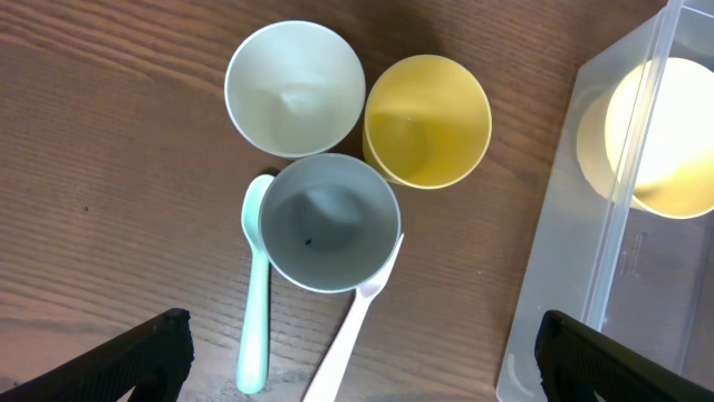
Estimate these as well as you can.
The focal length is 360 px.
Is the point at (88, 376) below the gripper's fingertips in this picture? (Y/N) Y
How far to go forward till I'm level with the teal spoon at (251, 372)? approx. 112 mm
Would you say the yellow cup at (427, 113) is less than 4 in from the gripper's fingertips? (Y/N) N
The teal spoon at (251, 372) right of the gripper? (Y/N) N
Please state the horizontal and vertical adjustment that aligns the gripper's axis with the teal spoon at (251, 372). left 79 mm and down 158 mm
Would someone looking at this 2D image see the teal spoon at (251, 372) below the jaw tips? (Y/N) Y
